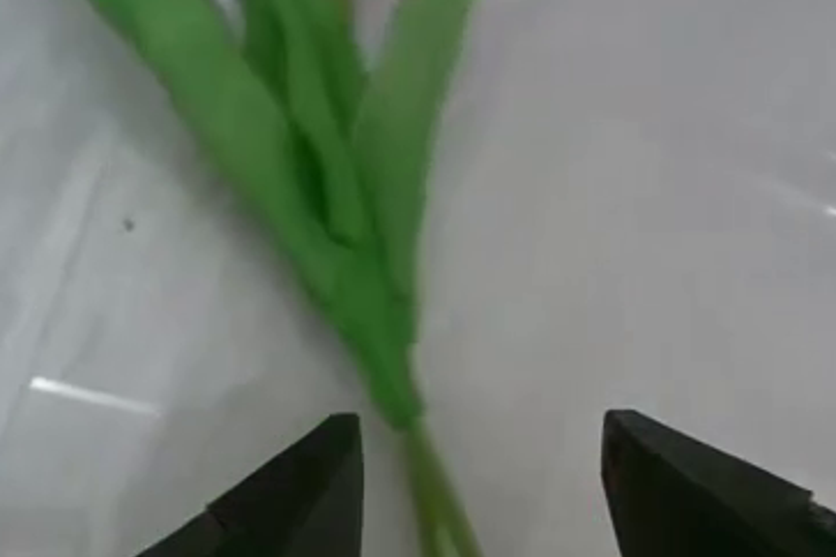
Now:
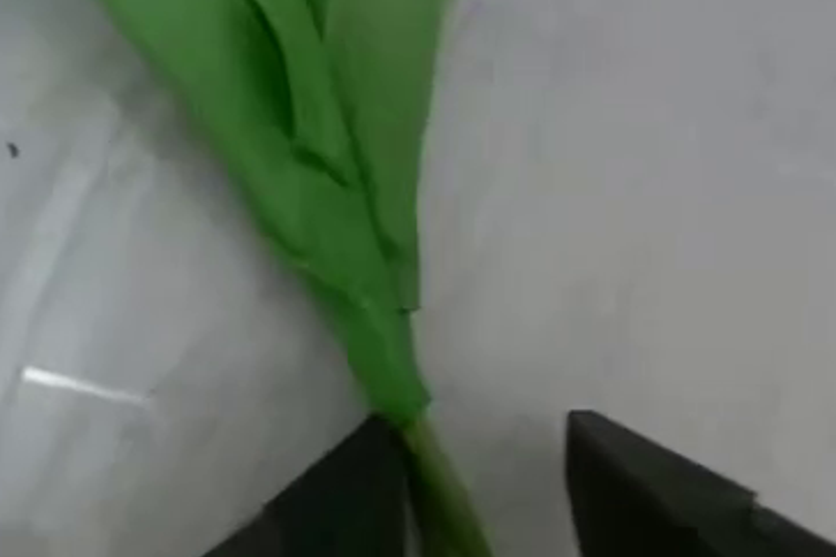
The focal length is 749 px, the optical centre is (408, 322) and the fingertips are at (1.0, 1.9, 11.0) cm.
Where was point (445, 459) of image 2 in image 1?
[441, 464]
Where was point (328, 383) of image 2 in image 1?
[336, 400]
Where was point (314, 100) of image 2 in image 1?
[344, 197]
